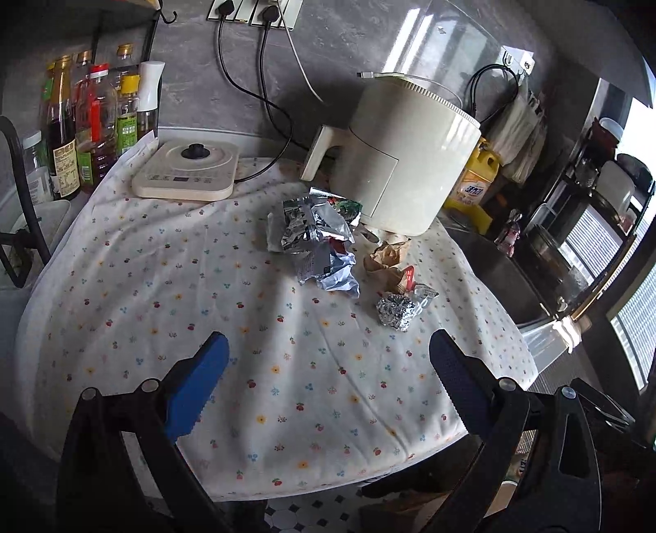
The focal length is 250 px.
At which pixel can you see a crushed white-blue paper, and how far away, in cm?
(340, 278), 27.6 cm

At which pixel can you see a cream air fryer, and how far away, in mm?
(405, 151), 341 mm

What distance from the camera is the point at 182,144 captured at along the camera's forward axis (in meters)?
0.42

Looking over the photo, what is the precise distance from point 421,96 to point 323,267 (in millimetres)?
278

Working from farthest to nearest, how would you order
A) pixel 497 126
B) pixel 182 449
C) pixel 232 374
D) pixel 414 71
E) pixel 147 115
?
pixel 497 126 → pixel 414 71 → pixel 147 115 → pixel 232 374 → pixel 182 449

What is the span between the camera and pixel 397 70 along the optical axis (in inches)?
17.45

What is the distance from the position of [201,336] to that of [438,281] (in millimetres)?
359

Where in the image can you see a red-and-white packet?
(408, 278)

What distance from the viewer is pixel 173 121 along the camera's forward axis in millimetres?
415

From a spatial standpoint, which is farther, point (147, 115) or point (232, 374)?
point (147, 115)

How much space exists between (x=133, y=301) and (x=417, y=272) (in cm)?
39.6

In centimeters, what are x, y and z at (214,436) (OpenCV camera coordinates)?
(-8.7, 13.4, 14.5)

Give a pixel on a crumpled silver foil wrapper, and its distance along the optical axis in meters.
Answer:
(312, 230), 0.306 meters

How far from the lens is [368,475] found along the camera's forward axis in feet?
0.54

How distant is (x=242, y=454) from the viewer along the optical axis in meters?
0.14

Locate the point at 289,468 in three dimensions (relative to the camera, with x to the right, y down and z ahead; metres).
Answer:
(-0.029, 0.158, 0.144)

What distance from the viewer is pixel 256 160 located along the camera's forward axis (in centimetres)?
48.1

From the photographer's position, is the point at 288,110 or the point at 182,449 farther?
the point at 288,110

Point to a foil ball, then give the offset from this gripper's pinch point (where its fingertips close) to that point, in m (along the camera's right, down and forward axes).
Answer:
(396, 312), offset (0.077, 0.020, 0.140)

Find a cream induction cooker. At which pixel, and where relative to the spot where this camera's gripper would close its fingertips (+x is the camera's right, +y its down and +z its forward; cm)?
(186, 171), offset (-23.1, -18.4, 21.9)

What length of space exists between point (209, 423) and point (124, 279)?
17.8 cm

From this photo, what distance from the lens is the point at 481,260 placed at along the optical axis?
68.8cm

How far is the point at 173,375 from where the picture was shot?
71mm
